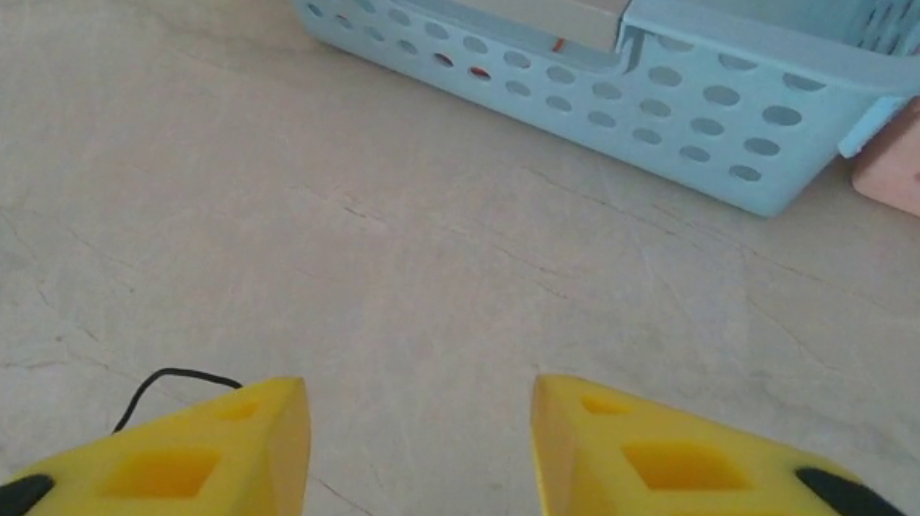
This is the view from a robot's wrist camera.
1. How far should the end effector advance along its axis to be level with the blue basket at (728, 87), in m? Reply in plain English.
Counting only the direction the gripper points, the blue basket at (728, 87) is ahead of the jaw tips by 0.080 m.
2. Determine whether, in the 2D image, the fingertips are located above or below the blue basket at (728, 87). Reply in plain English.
The fingertips appear below the blue basket at (728, 87) in the 2D image.
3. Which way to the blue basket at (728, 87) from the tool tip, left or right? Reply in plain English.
Relative to the end effector, the blue basket at (728, 87) falls on the right.
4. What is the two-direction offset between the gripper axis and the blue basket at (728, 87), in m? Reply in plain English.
In the gripper frame, pointing the fingers straight at the blue basket at (728, 87) calls for a shift of 0.078 m right and 0.024 m up.
